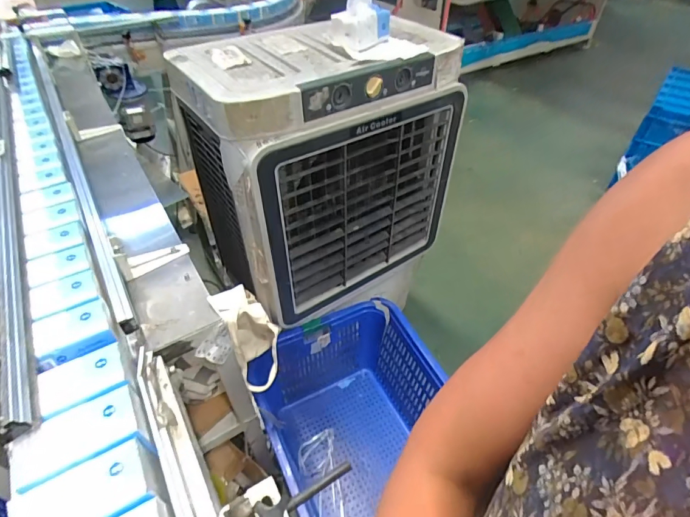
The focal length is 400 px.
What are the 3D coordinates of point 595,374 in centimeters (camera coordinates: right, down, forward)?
(13.1, 6.1, 20.4)

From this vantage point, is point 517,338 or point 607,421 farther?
point 517,338

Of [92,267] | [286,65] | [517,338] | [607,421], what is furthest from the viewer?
[286,65]

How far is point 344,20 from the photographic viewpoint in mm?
944

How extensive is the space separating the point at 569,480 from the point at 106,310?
57.5cm

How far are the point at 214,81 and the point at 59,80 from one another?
759 mm

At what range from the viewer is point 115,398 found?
0.456 meters

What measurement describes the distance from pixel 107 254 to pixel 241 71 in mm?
449

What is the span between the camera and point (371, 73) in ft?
2.932

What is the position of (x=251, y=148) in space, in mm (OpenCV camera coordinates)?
(-185, -217, 786)

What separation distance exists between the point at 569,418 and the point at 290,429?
1.331m

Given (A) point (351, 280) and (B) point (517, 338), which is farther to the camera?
(A) point (351, 280)

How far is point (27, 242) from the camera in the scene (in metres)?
0.655

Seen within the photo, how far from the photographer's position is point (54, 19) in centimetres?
128.2

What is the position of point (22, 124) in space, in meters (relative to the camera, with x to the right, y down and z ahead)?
(-0.724, -0.301, 0.898)

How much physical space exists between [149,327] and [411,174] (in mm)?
843

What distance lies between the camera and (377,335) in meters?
1.454

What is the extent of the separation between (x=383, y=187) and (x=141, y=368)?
791 mm

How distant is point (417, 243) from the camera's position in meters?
1.418

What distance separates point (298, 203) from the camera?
3.132 ft

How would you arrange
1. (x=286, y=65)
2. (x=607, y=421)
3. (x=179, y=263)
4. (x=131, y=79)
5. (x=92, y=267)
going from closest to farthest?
(x=607, y=421) → (x=92, y=267) → (x=179, y=263) → (x=286, y=65) → (x=131, y=79)

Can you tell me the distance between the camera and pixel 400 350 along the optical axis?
4.358 feet

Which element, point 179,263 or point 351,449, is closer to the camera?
point 179,263
